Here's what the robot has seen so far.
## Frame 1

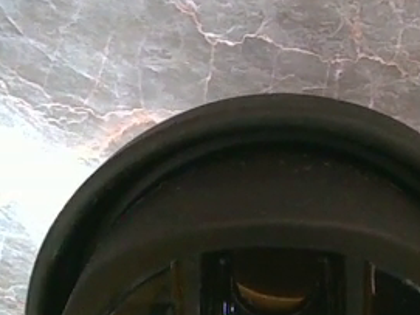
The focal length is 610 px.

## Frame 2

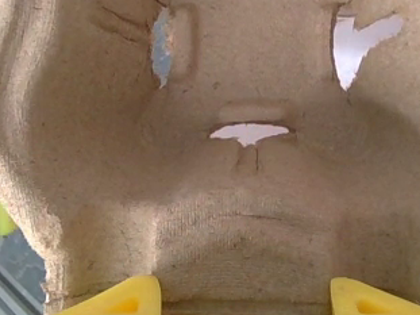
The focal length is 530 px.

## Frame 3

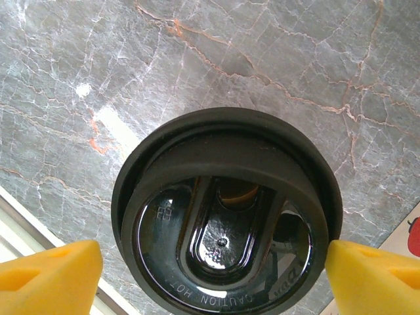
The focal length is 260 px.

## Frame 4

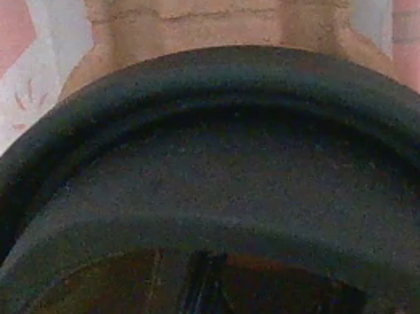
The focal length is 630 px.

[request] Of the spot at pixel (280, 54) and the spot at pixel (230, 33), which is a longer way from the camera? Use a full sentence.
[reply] Comparing the spot at pixel (230, 33) and the spot at pixel (280, 54), the more distant object is the spot at pixel (230, 33).
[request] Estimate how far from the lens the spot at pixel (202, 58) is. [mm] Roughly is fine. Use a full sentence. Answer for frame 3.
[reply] From where the picture was taken, the spot at pixel (202, 58) is about 168 mm away.
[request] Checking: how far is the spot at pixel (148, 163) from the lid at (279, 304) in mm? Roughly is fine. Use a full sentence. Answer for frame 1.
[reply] Between the spot at pixel (148, 163) and the lid at (279, 304), the distance is 32 mm.
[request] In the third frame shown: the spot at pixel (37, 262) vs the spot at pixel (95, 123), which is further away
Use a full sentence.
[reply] Looking at the spot at pixel (37, 262) and the spot at pixel (95, 123), the one further back is the spot at pixel (95, 123).
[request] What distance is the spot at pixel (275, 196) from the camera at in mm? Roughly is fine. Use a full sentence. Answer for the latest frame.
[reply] The camera is separated from the spot at pixel (275, 196) by 66 mm.
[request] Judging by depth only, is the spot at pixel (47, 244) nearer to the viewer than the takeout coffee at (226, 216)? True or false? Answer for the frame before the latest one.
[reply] False.
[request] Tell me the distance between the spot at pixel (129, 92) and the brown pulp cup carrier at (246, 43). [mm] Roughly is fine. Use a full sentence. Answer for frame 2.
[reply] The estimated distance from the brown pulp cup carrier at (246, 43) to the spot at pixel (129, 92) is 32 mm.
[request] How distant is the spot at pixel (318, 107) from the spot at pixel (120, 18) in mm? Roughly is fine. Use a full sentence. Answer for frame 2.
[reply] The spot at pixel (318, 107) lies at a distance from the spot at pixel (120, 18) of about 52 mm.
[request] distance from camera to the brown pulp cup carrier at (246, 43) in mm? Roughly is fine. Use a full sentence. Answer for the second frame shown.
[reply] From where the picture was taken, the brown pulp cup carrier at (246, 43) is about 130 mm away.
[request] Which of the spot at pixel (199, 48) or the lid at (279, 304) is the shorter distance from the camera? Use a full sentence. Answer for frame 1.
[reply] In the comparison between the spot at pixel (199, 48) and the lid at (279, 304), the closer to the camera is the lid at (279, 304).
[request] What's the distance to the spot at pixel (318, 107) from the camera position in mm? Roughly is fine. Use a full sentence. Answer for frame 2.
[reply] From the look of it, the spot at pixel (318, 107) is 129 mm from the camera.
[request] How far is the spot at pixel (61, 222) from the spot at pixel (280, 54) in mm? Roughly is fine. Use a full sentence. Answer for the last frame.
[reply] A straight line from the spot at pixel (61, 222) to the spot at pixel (280, 54) would be 33 mm long.
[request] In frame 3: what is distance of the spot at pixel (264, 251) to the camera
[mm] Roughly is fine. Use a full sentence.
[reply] The distance from the camera to the spot at pixel (264, 251) is 86 mm.
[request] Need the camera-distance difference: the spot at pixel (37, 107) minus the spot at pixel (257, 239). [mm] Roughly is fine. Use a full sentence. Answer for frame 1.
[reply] The spot at pixel (37, 107) sits deeper in the scene than the spot at pixel (257, 239), by 115 mm.
